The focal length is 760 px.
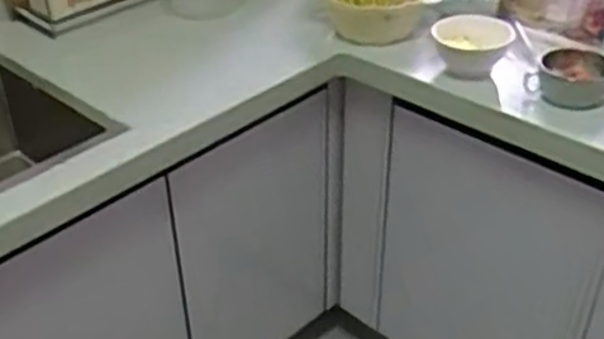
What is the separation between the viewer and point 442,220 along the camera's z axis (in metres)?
1.547

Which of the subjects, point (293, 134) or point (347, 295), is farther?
point (347, 295)

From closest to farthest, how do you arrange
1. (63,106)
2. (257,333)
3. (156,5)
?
(63,106), (156,5), (257,333)

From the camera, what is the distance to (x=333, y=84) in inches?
55.75

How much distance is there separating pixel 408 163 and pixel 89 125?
0.620 m

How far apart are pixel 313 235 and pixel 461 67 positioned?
50.8 cm

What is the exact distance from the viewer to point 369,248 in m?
1.694

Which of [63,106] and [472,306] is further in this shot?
[472,306]

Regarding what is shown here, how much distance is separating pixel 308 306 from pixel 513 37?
0.770 metres

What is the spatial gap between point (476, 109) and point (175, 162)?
50.7 centimetres

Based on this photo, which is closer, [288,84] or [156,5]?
[288,84]

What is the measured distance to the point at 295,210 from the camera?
5.136 feet

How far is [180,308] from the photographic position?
1.443 m

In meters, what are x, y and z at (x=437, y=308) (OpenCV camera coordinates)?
(0.288, 0.297, 1.647)

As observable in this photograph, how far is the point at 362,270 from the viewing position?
5.646ft

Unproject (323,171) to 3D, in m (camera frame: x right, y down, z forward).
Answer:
(0.043, 0.005, 1.580)

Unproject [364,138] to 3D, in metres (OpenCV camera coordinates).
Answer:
(0.120, -0.060, 1.514)

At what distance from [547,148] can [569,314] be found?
1.268ft

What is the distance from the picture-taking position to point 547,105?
49.37 inches

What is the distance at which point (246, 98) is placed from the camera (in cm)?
129.0

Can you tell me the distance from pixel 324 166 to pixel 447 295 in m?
0.377

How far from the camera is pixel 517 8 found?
1.480 metres

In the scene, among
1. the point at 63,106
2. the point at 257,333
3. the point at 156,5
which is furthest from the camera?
the point at 257,333
